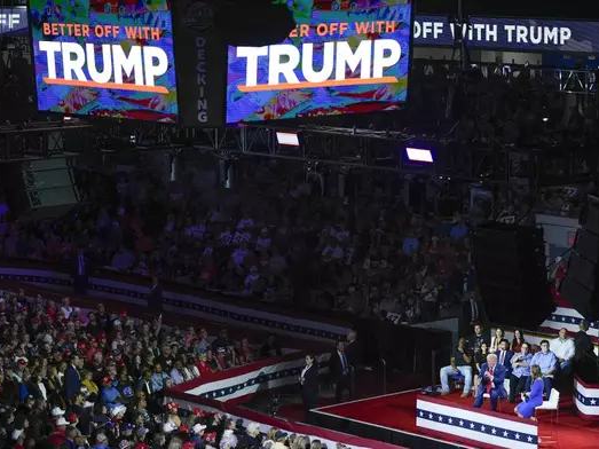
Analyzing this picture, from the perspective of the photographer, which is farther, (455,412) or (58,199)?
(58,199)

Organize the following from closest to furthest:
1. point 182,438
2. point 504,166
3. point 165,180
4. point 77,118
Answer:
point 182,438 → point 504,166 → point 77,118 → point 165,180

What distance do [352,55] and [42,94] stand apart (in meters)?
6.06

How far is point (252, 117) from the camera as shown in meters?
26.4

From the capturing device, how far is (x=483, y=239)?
898 inches

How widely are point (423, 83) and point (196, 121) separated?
6.32 metres

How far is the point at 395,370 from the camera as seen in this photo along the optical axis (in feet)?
93.2

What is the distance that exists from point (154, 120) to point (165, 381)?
501 cm

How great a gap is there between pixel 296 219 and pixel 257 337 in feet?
13.8

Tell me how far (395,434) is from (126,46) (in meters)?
8.40

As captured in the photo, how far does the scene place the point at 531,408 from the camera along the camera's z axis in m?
23.5

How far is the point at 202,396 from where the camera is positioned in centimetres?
2458

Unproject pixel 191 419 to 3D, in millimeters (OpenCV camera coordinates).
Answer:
(-1598, 2899, 22285)

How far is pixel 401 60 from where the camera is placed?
26.7m

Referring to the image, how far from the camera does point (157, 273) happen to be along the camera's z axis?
33.5 m

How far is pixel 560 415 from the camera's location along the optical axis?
84.0 feet

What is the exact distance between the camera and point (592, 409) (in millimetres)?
25196

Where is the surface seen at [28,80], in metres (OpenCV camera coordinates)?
(-5.87, -3.11, 32.45)

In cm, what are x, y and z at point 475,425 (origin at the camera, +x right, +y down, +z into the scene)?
(284, 324, 2421)

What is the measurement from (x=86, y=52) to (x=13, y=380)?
7061mm

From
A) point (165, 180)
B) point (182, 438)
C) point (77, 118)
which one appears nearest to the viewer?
point (182, 438)

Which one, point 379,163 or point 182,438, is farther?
point 379,163
